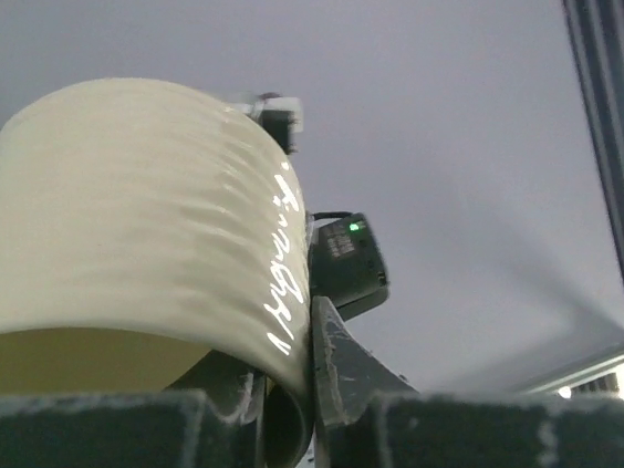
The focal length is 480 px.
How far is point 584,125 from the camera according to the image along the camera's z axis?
0.84 meters

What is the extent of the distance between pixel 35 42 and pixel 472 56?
2.245 ft

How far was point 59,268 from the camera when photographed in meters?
0.08

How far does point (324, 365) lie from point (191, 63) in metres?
0.74

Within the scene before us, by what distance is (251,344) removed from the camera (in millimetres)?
89

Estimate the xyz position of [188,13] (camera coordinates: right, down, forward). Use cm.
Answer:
(-18.8, -33.4, 72.5)

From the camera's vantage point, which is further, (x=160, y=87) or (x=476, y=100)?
(x=476, y=100)

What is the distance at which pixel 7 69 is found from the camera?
71.0 cm

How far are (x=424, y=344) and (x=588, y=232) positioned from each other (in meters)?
0.37

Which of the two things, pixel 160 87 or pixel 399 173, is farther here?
pixel 399 173

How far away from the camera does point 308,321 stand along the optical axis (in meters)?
0.11

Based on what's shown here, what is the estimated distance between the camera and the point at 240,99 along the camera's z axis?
9.71 inches

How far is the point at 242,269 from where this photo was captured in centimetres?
9.9

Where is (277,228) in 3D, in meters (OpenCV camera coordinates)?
(-0.009, -0.001, 0.116)

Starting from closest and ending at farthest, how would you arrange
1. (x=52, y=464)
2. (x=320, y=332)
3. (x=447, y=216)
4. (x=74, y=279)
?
(x=52, y=464)
(x=74, y=279)
(x=320, y=332)
(x=447, y=216)

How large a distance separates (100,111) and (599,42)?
221.8 centimetres

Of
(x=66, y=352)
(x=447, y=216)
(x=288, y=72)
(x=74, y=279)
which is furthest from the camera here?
(x=447, y=216)

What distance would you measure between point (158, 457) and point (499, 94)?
88.1 cm

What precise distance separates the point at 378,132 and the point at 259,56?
22.7 centimetres

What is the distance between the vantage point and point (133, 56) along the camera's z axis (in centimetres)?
72.9

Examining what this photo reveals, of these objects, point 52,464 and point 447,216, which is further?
point 447,216

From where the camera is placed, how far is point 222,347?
87 mm

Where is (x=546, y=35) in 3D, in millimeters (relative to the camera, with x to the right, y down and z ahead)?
(388, -328, 800)
